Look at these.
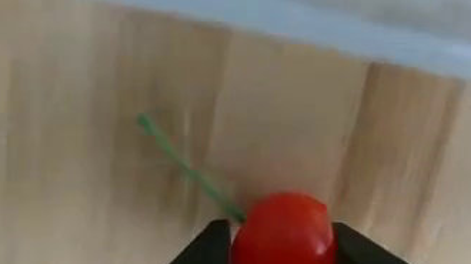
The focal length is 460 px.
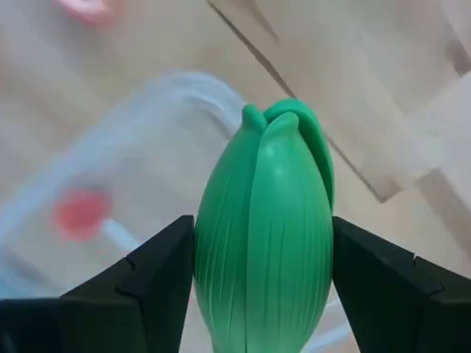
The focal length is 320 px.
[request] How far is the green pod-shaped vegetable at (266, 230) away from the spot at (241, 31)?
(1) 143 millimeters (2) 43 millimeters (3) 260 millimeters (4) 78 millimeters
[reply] 1
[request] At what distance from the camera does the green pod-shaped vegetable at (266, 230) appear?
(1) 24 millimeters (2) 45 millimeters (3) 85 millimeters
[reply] 3
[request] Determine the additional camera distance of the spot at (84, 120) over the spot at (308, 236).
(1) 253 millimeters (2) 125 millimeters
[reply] 2
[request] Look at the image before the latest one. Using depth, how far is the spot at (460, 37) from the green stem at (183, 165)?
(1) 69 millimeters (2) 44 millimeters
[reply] 1
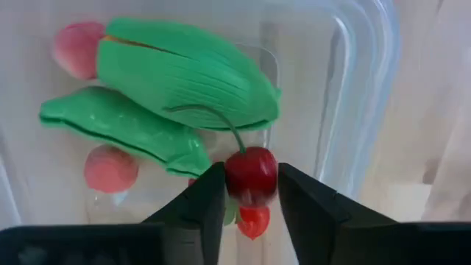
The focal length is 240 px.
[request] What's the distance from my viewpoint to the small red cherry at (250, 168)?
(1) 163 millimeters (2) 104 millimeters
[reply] 2
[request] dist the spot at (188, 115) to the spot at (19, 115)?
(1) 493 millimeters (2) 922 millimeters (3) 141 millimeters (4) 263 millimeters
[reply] 3
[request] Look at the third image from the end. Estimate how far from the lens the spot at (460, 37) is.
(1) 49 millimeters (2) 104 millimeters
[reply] 2
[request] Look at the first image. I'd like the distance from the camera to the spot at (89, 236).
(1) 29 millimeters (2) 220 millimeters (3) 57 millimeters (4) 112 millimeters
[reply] 4
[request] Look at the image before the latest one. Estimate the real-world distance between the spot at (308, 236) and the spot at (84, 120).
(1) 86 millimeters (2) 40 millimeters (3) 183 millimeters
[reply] 3
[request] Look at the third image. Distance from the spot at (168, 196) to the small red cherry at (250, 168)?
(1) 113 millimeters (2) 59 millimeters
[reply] 1
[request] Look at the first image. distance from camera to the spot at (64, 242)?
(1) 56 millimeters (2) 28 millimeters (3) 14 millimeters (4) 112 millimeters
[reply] 4
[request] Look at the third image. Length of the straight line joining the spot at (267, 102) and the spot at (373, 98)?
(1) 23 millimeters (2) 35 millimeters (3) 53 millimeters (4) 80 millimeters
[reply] 4
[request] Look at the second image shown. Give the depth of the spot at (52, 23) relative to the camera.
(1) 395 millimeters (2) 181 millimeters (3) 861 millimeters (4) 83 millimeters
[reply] 2
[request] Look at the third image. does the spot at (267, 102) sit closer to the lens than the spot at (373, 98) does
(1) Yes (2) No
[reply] 1
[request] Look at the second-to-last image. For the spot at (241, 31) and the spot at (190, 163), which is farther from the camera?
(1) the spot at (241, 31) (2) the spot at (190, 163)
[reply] 2
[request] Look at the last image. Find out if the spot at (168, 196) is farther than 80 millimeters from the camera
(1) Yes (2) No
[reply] 1
